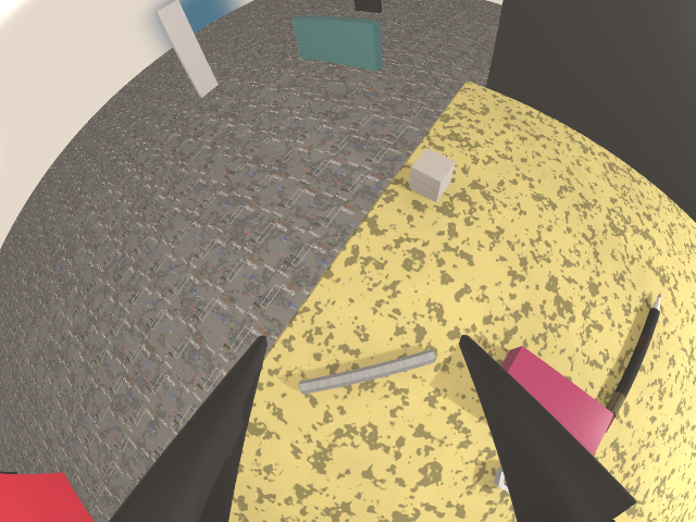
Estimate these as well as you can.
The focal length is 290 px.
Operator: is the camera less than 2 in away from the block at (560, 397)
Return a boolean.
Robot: false
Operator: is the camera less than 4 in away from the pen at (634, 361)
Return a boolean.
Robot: false
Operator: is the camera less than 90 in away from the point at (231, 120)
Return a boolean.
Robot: true
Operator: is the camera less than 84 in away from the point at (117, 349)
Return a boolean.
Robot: true
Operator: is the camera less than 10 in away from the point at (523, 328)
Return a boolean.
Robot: true
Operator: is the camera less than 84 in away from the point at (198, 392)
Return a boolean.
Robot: true
